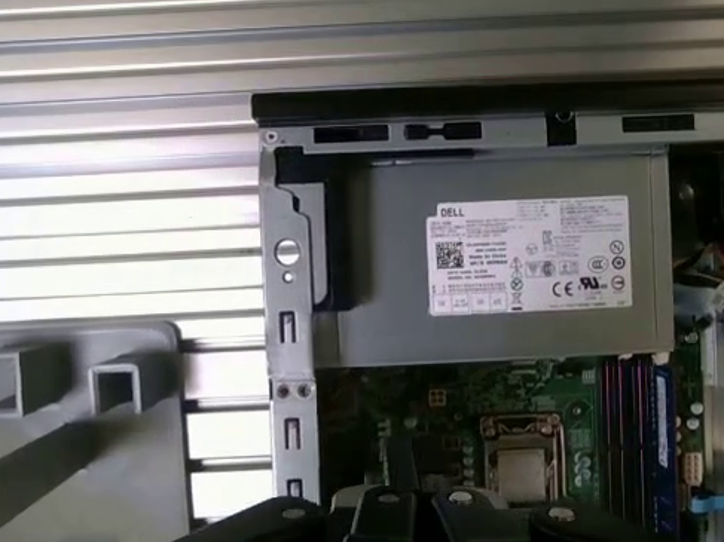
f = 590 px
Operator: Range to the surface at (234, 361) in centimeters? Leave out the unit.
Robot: 37.9
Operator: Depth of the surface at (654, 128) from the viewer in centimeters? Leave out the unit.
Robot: 21.3
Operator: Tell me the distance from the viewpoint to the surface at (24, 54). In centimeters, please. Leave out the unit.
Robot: 37.7
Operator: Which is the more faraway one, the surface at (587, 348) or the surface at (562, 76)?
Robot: surface at (562, 76)
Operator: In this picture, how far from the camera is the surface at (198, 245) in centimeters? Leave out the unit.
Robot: 37.8
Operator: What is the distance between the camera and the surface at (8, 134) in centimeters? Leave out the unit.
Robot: 37.8
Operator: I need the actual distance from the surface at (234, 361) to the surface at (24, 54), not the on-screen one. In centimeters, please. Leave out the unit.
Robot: 24.0
